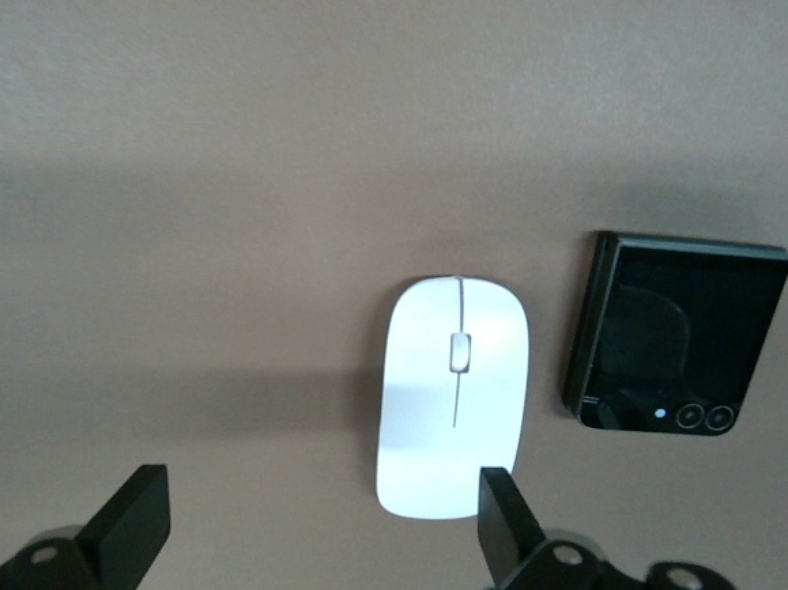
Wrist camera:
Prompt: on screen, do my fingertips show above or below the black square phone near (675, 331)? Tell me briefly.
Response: The fingertips appear below the black square phone near (675, 331) in the picture.

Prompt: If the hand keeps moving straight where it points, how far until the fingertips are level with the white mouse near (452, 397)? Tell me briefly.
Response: The white mouse near (452, 397): 43mm.

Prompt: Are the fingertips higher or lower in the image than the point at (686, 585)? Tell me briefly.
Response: In the image, the fingertips appear higher than the point at (686, 585).

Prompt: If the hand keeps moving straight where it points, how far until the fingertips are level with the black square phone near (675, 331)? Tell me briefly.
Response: The black square phone near (675, 331): 49mm.

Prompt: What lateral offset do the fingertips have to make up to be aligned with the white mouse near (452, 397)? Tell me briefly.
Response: Maybe 47mm right.

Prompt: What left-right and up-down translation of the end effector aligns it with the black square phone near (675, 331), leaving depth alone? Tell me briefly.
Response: 138mm right and 44mm up, roughly.

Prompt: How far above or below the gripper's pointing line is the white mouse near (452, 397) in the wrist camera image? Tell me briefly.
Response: Around 19mm up, I think.

